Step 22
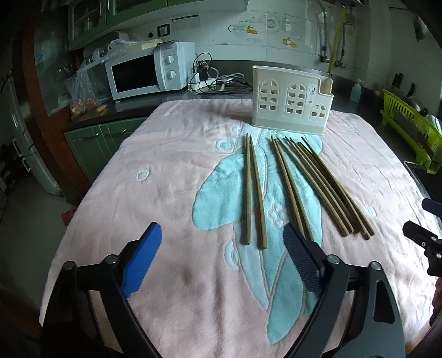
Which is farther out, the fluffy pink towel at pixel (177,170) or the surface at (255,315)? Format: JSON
{"result": "fluffy pink towel at pixel (177,170)"}
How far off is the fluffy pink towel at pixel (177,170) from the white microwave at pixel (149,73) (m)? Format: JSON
{"result_m": 0.664}
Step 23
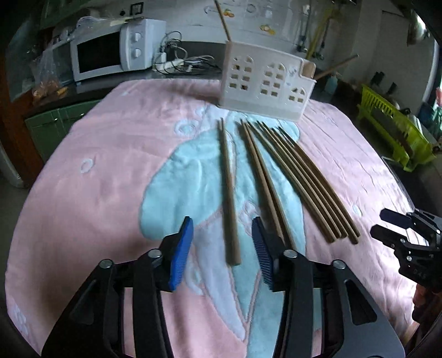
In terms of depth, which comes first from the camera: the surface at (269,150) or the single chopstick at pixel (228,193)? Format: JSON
{"result": "single chopstick at pixel (228,193)"}
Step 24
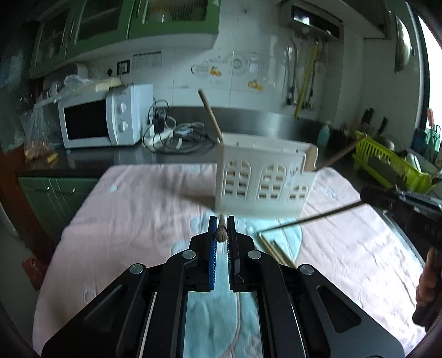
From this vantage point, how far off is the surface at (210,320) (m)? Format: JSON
{"result_m": 0.152}
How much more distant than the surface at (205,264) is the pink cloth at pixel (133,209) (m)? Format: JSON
{"result_m": 0.232}
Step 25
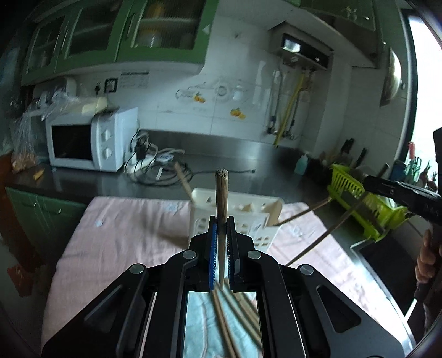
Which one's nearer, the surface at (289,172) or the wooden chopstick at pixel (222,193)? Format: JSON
{"result": "wooden chopstick at pixel (222,193)"}
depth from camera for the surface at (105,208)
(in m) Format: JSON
{"result_m": 0.408}
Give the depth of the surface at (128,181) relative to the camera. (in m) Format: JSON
{"result_m": 0.595}
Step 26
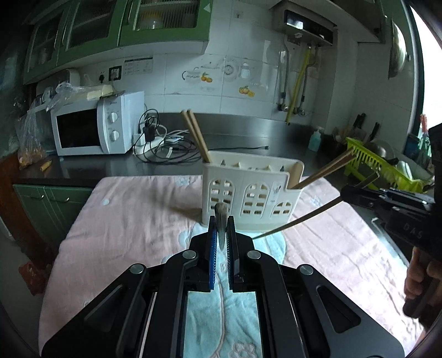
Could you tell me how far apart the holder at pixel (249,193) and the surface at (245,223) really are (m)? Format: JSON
{"result_m": 0.074}
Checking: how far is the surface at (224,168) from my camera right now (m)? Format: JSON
{"result_m": 0.270}
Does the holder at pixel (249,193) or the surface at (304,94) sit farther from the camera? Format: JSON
{"result": "surface at (304,94)"}
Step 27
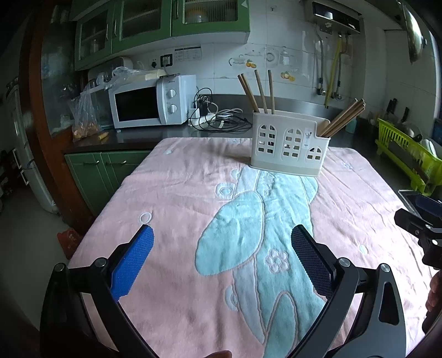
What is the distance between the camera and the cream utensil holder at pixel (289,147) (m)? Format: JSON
{"result_m": 0.373}
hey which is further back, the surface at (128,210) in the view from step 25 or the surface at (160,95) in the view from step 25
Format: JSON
{"result": "surface at (160,95) in the view from step 25"}
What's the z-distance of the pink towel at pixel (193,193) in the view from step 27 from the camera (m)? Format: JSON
{"result_m": 0.341}
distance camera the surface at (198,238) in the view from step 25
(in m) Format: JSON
{"result_m": 0.095}
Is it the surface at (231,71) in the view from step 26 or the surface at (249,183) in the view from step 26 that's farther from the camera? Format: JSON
{"result": "surface at (231,71) in the view from step 26"}
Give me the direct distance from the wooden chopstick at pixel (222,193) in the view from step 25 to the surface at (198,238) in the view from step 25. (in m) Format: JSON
{"result_m": 0.033}
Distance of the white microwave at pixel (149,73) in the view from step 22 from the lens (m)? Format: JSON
{"result_m": 0.642}
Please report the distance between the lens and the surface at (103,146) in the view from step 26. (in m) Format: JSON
{"result_m": 0.563}
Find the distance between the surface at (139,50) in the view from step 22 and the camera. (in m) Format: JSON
{"result_m": 0.560}
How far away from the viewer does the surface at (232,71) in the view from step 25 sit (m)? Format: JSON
{"result_m": 0.840}
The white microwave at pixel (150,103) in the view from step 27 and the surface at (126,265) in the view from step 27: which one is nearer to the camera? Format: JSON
{"result": "surface at (126,265) in the view from step 27"}
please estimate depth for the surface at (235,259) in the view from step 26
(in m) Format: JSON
{"result_m": 0.077}
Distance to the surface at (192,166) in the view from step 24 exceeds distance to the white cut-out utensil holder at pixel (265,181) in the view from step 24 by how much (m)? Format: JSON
{"result_m": 0.202}
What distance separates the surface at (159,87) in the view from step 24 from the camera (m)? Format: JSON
{"result_m": 0.816}
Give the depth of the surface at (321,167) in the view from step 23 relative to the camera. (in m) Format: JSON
{"result_m": 0.245}
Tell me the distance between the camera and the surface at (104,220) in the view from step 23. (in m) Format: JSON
{"result_m": 0.140}
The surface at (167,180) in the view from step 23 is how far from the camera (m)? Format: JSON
{"result_m": 0.187}
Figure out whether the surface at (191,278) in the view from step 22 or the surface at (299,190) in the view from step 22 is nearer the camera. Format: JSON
{"result": "surface at (191,278) in the view from step 22"}
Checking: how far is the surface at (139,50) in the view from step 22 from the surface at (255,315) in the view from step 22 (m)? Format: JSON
{"result_m": 0.953}
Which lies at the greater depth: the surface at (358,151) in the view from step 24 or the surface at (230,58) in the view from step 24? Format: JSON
{"result": "surface at (230,58) in the view from step 24"}
